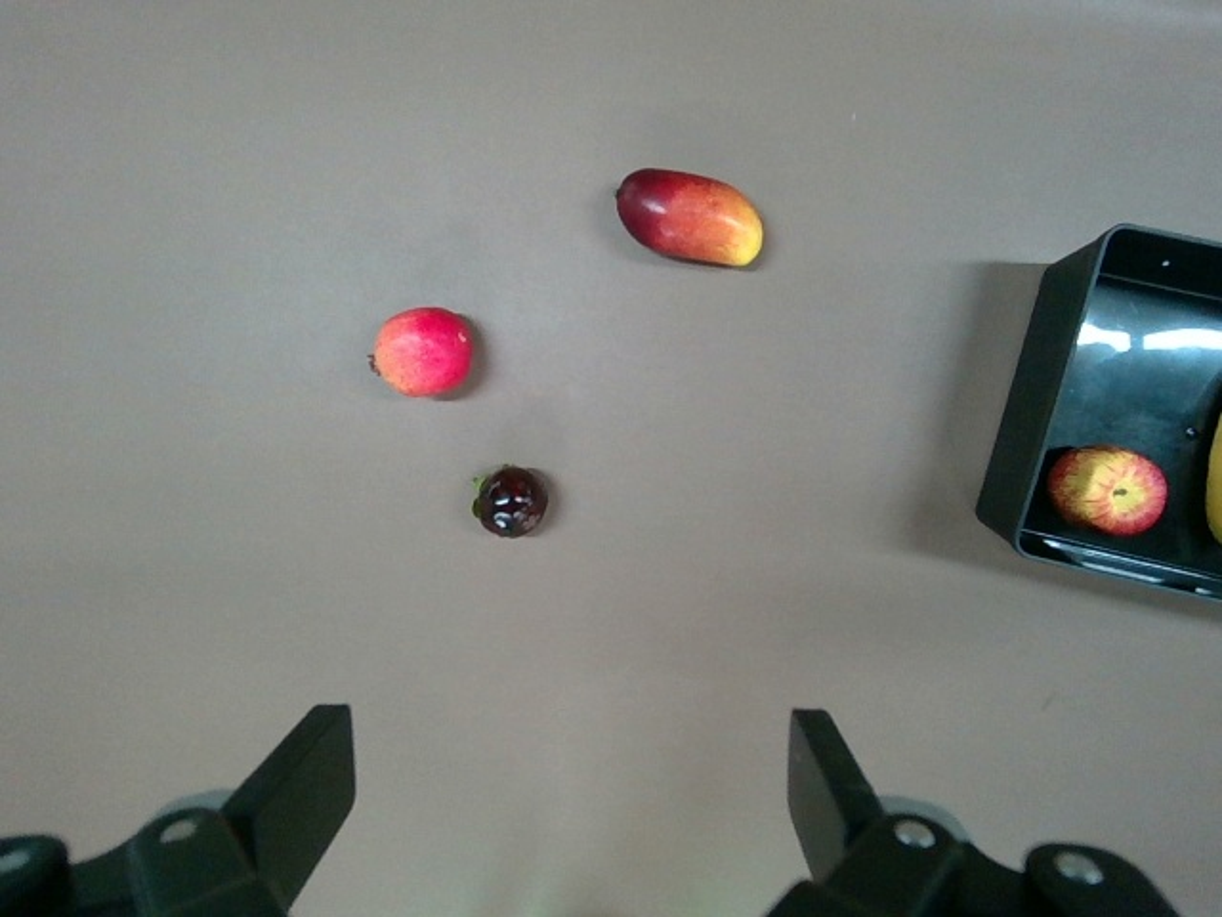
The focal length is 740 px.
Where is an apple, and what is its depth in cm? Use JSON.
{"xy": [1108, 491], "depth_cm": 55.9}
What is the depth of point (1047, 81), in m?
0.591
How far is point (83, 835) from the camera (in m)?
0.753
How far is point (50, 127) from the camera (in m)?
0.672
